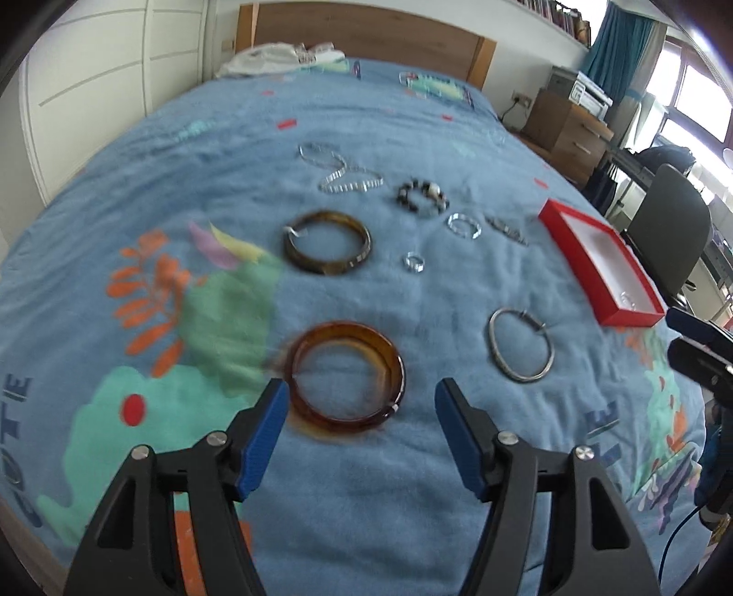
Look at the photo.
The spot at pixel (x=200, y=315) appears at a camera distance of 18 centimetres.
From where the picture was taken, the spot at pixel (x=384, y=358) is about 19 centimetres away.
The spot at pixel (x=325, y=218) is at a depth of 25 centimetres.
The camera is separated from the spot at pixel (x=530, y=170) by 55 centimetres.
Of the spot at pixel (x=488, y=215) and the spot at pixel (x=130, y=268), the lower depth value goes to the spot at pixel (x=130, y=268).
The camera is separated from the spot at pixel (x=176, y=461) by 6 centimetres.
